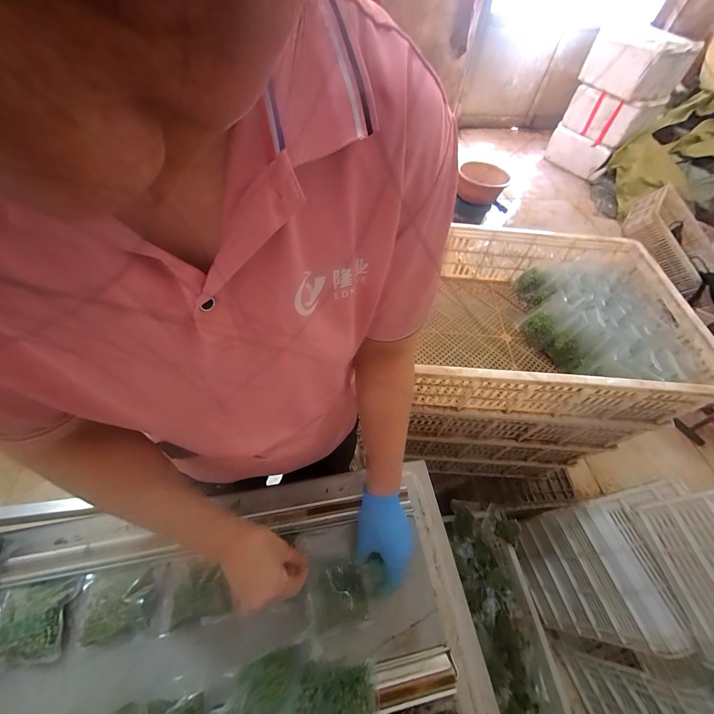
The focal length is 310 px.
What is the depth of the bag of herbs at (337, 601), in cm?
44.2
